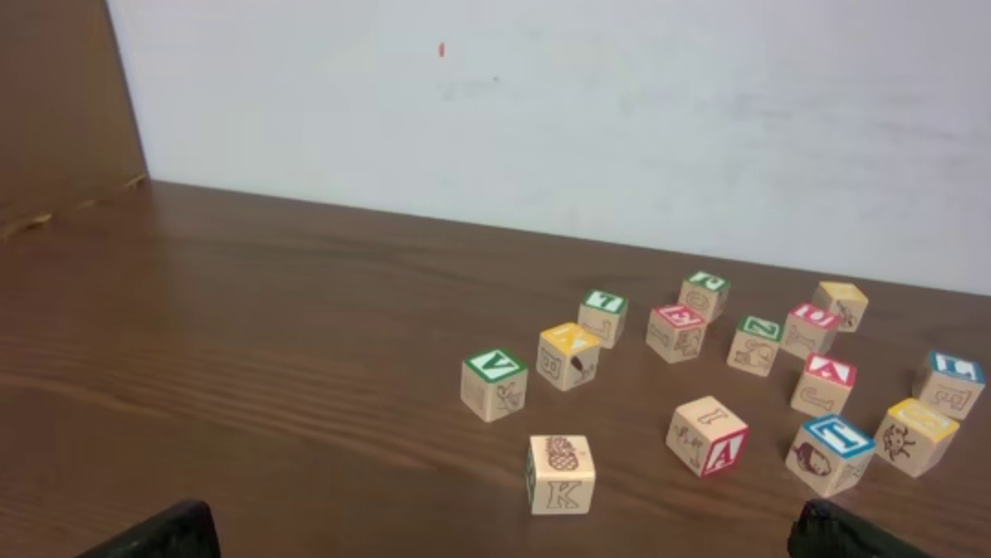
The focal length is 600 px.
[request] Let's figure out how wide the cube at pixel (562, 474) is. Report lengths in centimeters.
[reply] 3.4
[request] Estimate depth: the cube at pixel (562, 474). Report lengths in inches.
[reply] 11.6
